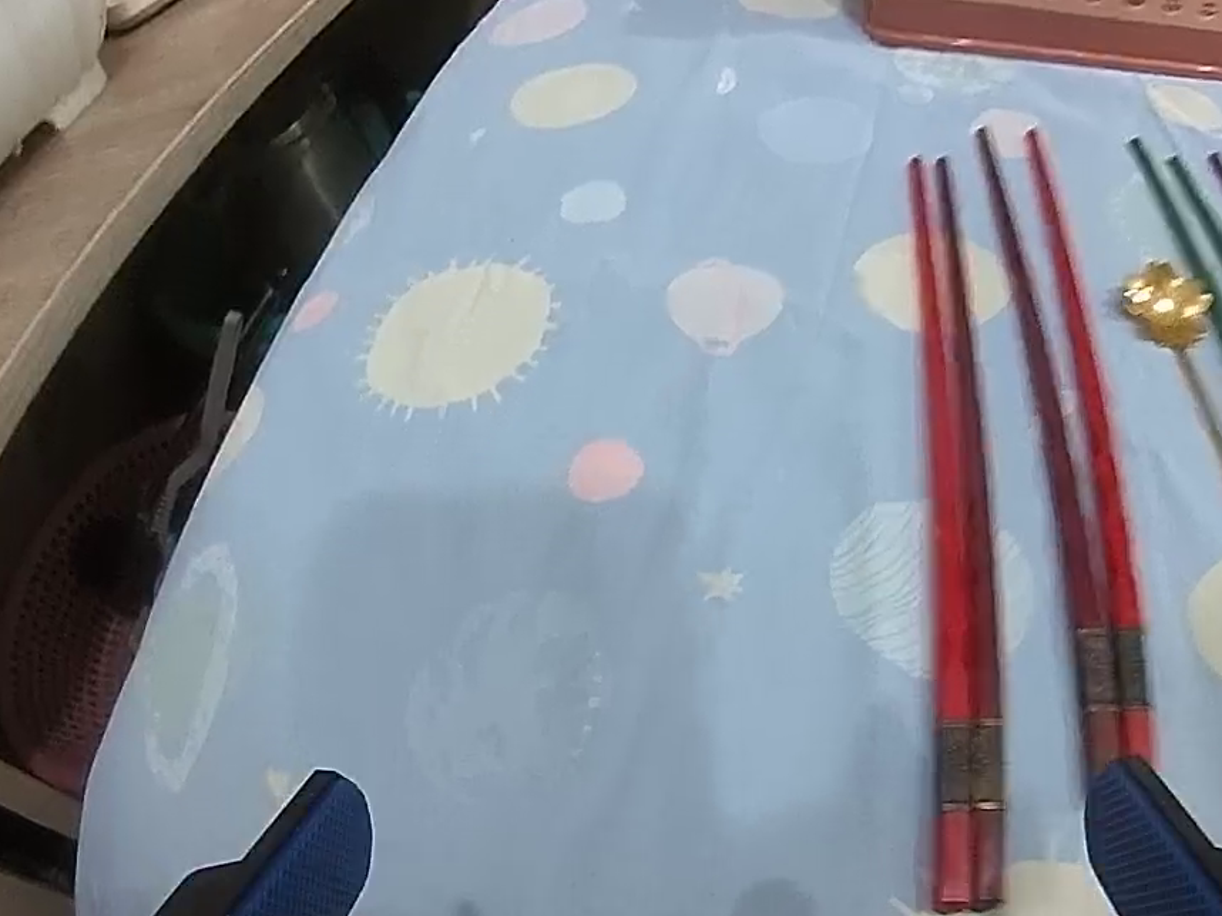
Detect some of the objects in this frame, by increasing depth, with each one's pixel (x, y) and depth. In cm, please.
red chopstick: [952, 871], 16.0 cm
red chopstick: [987, 811], 16.6 cm
red chopstick: [1093, 653], 18.0 cm
red chopstick: [1114, 564], 19.2 cm

